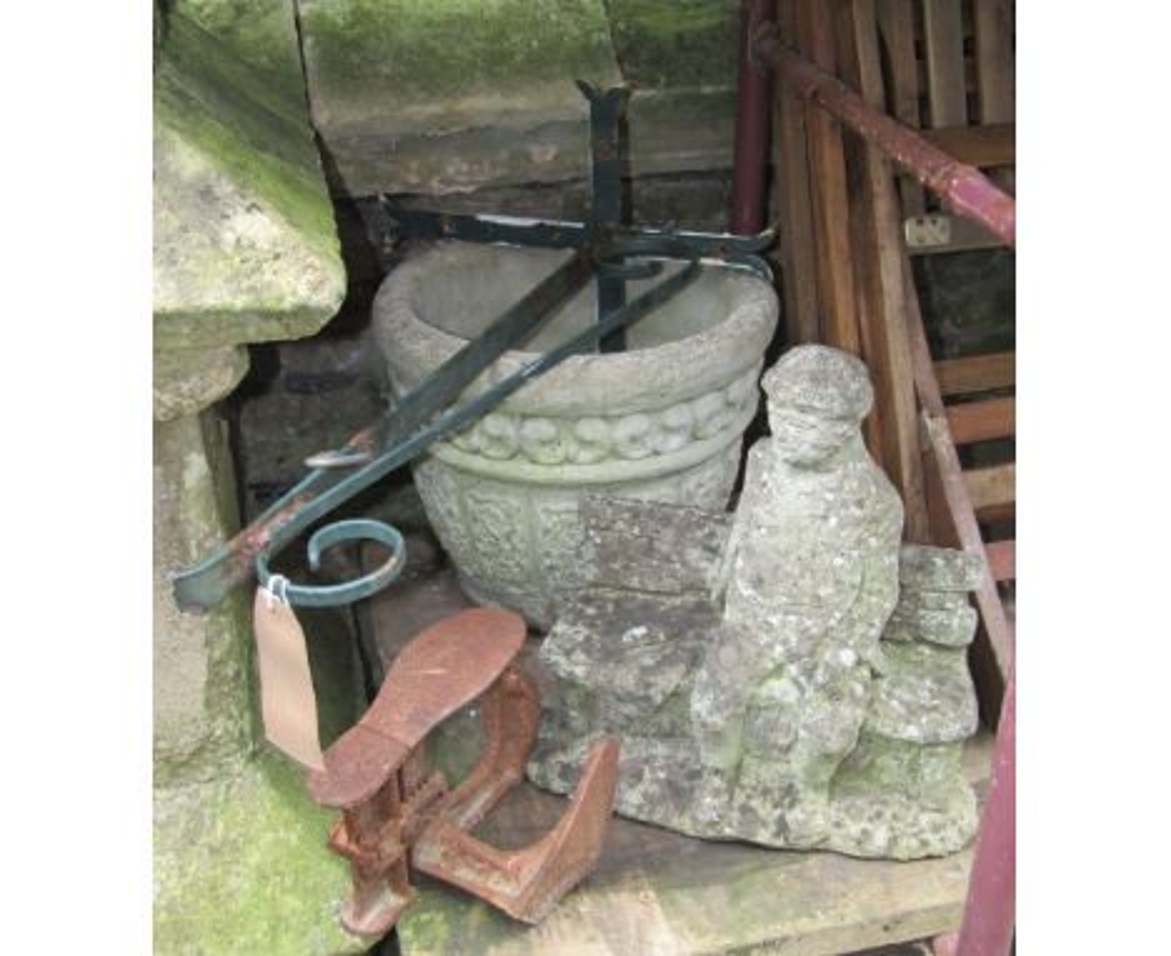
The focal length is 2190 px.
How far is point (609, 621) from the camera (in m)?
2.02
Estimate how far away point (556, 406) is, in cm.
203.6
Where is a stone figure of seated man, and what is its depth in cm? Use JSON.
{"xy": [739, 626], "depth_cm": 191.0}
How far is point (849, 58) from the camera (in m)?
2.21
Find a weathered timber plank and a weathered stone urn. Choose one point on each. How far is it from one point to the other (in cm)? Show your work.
Weathered timber plank: at (959, 516), depth: about 211.3 cm
Weathered stone urn: at (569, 414), depth: about 204.5 cm
Gap across the image: about 38.8 cm
Depth gap = 211.3 - 204.5 = 6.8 cm
Straight-line distance = sqrt(gap across the image^2 + depth gap^2) = sqrt(38.8^2 + 6.8^2) = 39.4 cm
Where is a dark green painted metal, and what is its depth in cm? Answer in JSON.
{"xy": [414, 424], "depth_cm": 196.3}
